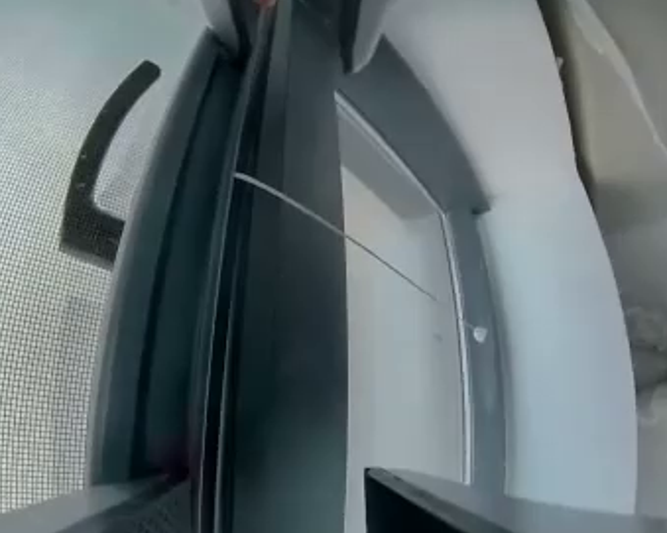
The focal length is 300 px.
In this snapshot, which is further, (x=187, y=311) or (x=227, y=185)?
(x=227, y=185)

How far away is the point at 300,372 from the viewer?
0.145 meters

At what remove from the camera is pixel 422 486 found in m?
0.080

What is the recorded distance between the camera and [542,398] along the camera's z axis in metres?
0.526

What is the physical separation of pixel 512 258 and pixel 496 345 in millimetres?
213

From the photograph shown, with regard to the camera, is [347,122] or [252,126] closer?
[252,126]

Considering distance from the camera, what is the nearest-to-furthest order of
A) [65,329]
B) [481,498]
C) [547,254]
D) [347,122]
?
1. [481,498]
2. [65,329]
3. [347,122]
4. [547,254]

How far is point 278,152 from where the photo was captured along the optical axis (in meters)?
0.184

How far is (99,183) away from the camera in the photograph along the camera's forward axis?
0.130 m

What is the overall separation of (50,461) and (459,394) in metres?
0.699

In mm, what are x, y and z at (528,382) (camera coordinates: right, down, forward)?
(419, 220, 556)

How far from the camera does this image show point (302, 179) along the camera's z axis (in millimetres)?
198

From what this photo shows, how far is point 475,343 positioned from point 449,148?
421mm

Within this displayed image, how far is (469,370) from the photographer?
62.4cm

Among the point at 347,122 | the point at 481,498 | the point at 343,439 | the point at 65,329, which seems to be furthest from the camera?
the point at 347,122

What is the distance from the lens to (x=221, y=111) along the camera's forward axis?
16.8cm

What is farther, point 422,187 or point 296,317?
point 422,187

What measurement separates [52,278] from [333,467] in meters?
0.189

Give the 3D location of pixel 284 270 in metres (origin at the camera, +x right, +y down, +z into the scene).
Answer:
(-0.026, 0.002, 0.157)

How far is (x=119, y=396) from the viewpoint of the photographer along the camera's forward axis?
9.0cm

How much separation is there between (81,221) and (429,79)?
0.583 metres

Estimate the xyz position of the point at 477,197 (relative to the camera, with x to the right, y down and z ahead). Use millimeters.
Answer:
(365, -183, 761)

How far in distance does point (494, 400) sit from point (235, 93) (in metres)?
0.680
